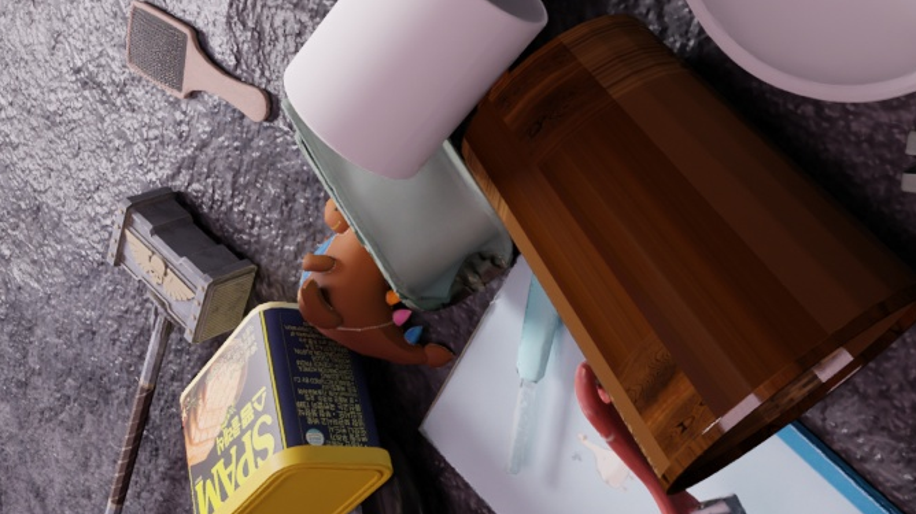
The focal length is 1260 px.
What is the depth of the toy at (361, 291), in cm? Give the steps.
Edge pixels: (324, 206), (449, 363)
True span: about 11.3 cm
Apparent span = sqrt((449 - 324)^2 + (363 - 206)^2) = 201 px
Distance from the camera = focal length * true span / apparent span = 1260 * 11.3 / 201 = 70.8 cm
